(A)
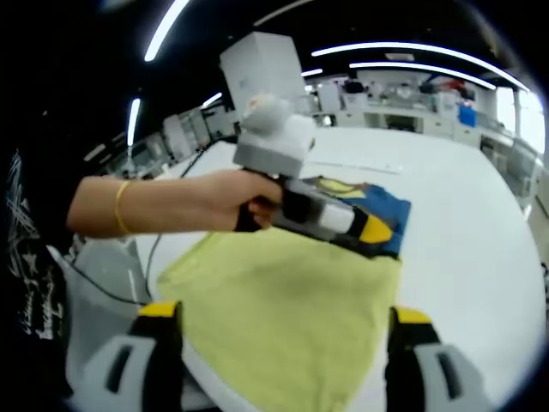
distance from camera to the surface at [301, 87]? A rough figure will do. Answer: Approximately 103 inches.
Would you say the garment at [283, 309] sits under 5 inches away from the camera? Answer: No.
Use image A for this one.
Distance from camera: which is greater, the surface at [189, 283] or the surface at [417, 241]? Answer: The surface at [189, 283], by depth.
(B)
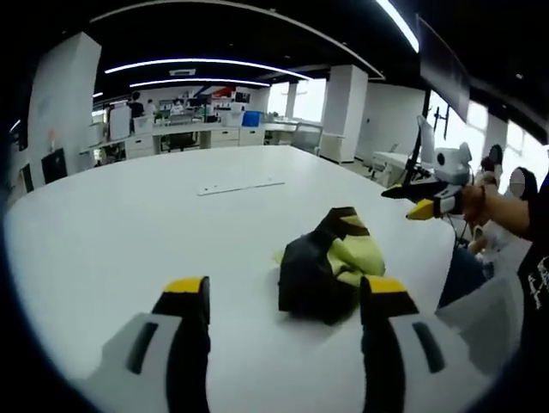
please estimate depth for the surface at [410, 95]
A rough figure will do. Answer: I'd say 129 inches.
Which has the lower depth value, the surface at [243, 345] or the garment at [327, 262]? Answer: the surface at [243, 345]
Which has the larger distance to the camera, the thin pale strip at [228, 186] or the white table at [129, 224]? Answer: the thin pale strip
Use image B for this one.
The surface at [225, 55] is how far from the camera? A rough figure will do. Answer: 147 inches, roughly.
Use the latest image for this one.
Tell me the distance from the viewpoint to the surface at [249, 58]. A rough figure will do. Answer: Its depth is about 165 inches.
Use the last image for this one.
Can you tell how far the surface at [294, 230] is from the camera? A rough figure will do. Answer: Roughly 15 inches from the viewpoint.
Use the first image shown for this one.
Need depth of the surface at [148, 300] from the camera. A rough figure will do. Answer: Its depth is about 10 inches.
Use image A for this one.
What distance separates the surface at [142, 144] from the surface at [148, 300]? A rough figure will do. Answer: Straight line: 238 inches.
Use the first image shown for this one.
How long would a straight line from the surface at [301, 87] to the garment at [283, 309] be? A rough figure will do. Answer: Just about 140 inches.
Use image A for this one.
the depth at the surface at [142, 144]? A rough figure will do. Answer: Depth: 155 inches.
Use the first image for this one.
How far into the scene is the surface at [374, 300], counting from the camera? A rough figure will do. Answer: The depth is 7 inches.
